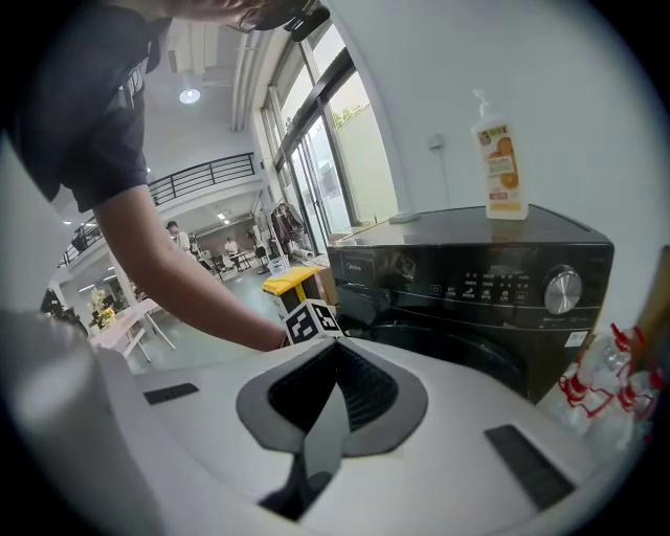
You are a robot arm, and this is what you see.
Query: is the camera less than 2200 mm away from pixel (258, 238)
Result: no
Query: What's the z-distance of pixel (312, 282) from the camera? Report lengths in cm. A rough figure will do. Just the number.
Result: 138
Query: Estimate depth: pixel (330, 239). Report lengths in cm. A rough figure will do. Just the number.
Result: 202
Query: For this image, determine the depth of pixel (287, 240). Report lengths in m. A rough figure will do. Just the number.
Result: 3.47
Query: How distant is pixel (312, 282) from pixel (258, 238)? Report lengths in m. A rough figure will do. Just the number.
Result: 4.41
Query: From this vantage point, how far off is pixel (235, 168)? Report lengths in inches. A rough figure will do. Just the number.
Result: 157
